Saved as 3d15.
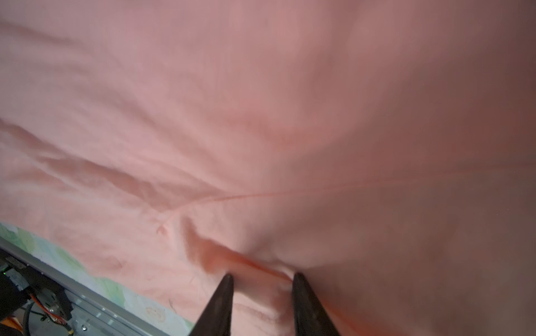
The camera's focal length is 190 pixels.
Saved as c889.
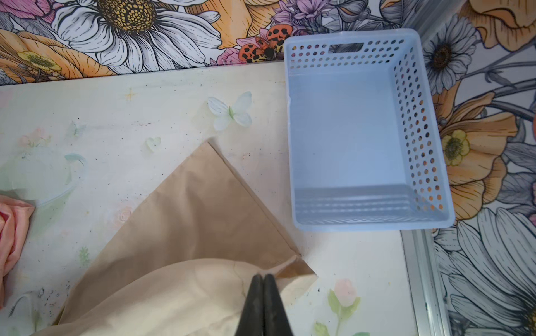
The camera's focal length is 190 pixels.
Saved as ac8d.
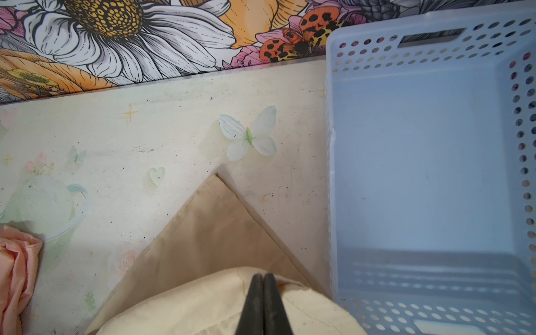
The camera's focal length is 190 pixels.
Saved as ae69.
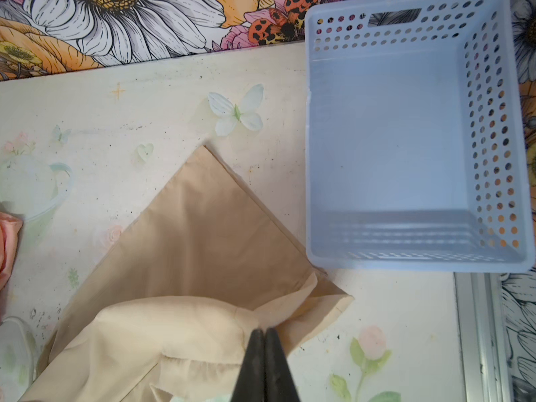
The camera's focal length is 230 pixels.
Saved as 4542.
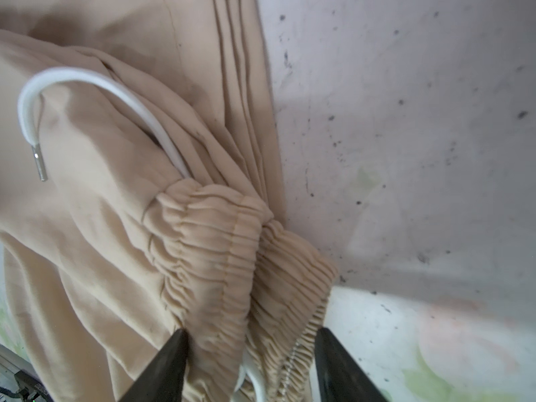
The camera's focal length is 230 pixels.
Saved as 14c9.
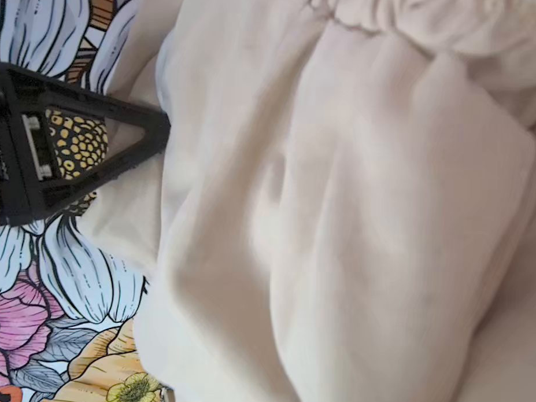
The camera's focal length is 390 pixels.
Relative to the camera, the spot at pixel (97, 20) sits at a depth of 333 millimeters.
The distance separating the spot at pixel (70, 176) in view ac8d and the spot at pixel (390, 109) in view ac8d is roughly 611 millimeters.
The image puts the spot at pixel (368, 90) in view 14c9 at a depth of 73 millimeters.
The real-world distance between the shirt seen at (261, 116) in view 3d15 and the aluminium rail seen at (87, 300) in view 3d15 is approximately 350 millimeters.
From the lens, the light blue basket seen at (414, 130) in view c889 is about 356 millimeters away.
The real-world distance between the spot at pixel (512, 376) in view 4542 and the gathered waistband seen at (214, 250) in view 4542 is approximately 131 millimeters.
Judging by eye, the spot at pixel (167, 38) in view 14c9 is 216 millimeters from the camera.
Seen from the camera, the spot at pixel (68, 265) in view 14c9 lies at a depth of 413 millimeters.
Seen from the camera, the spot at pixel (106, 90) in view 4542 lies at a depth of 94 millimeters.
